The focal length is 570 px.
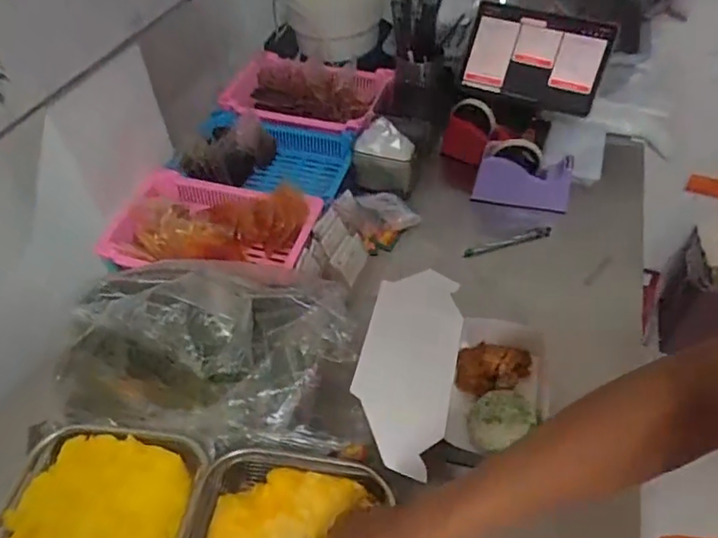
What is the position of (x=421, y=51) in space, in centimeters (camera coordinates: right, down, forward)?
(11.8, -40.7, 106.0)

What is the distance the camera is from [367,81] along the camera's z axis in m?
1.16

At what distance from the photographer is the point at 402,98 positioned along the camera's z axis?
3.622ft

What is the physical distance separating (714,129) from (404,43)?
815mm

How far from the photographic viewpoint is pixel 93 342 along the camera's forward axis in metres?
0.63

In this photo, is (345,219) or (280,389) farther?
(345,219)

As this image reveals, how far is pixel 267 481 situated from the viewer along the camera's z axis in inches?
24.33

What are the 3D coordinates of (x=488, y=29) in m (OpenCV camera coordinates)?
(0.230, -0.425, 1.005)

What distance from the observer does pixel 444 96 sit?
110.9 centimetres

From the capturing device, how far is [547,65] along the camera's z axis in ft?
3.36

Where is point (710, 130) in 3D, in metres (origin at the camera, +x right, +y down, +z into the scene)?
(0.827, -0.325, 1.333)

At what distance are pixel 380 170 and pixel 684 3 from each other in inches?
25.43

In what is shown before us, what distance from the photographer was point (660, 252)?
1.61 metres

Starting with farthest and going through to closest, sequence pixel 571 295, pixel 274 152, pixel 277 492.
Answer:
pixel 571 295 → pixel 274 152 → pixel 277 492

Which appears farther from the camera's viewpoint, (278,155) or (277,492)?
(278,155)

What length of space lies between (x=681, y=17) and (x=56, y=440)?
122.8cm

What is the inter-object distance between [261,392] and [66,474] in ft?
0.74

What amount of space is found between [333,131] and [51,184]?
46.4cm

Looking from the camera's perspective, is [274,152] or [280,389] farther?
[274,152]

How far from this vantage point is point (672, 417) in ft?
1.35

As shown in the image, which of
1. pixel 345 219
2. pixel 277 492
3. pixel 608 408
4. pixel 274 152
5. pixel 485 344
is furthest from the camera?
pixel 274 152

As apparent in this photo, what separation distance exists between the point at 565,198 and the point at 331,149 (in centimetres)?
41.6

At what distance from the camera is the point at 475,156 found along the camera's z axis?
1.05 m
